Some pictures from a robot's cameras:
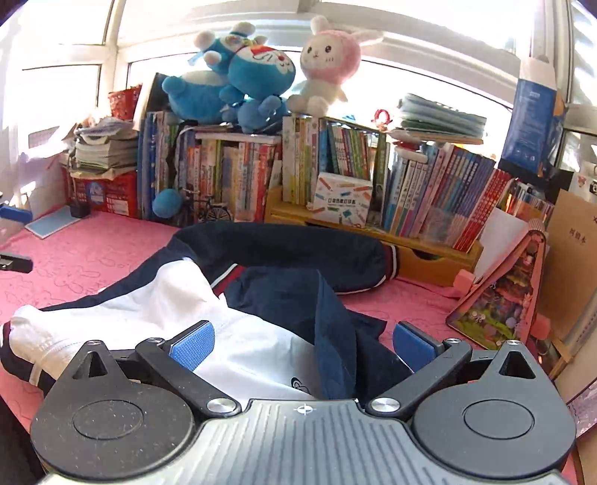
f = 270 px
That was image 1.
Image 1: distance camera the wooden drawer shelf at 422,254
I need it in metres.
The estimated depth of the wooden drawer shelf at 422,254 from the camera is 0.581 metres.
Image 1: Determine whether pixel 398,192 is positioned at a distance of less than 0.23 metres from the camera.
Nope
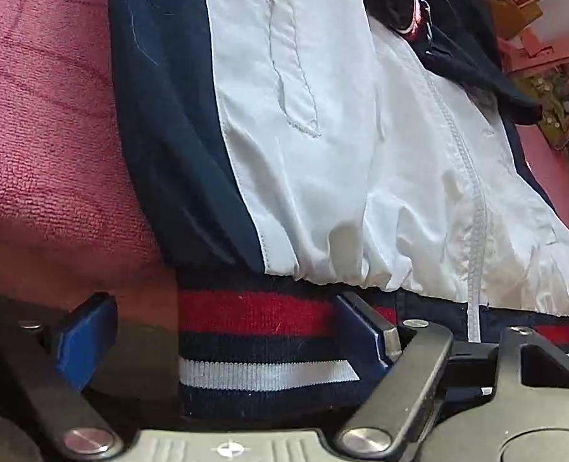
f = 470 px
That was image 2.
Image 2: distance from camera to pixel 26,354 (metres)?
The camera is separated from pixel 26,354 by 0.079 metres.
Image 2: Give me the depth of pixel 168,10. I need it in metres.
Pixel 168,10 lies at roughly 0.163 metres from the camera.
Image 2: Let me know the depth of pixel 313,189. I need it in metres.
The estimated depth of pixel 313,189 from the camera is 0.170 metres.
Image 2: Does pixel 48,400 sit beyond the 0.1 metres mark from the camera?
Nope
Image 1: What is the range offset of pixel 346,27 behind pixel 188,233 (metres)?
Along the optical axis, pixel 346,27 is offset behind pixel 188,233 by 0.070 metres.
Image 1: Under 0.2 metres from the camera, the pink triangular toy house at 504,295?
Nope
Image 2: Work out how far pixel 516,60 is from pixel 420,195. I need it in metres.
In the real scene, pixel 516,60 and pixel 420,195 are separated by 0.675 metres, point to point.
